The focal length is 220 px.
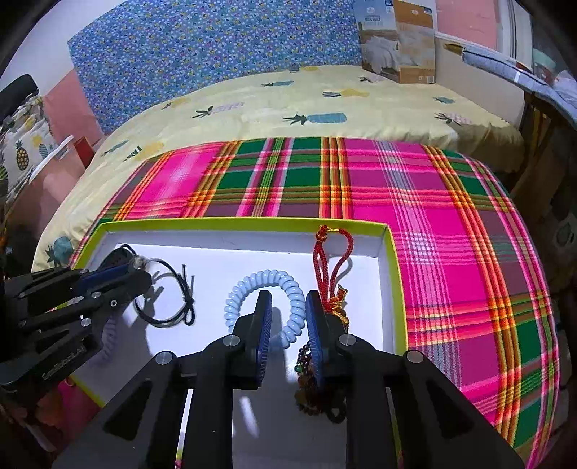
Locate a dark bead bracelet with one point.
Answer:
(307, 372)

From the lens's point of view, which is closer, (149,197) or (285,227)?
(285,227)

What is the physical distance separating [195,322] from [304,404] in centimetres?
9.0

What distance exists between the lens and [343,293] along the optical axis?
12.7 centimetres

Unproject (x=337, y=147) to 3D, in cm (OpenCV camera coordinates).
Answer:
(6.3, -11.8, 25.5)

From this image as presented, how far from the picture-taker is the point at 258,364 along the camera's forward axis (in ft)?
0.232

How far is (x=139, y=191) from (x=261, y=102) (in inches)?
23.62

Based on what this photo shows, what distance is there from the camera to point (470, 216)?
16.3cm

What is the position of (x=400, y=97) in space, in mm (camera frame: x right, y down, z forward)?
(437, -560, 640)

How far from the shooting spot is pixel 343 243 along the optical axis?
0.473ft

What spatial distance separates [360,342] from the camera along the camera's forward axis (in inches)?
2.99

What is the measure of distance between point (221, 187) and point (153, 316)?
0.153 metres

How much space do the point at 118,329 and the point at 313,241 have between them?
177 mm

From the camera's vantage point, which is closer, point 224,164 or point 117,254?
point 117,254

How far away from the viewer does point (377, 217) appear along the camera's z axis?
180 millimetres

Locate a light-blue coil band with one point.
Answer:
(267, 279)

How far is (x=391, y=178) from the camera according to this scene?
21.0 centimetres

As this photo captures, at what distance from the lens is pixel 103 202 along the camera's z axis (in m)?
0.406

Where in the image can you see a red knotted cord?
(333, 252)

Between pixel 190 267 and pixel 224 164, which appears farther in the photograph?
pixel 224 164
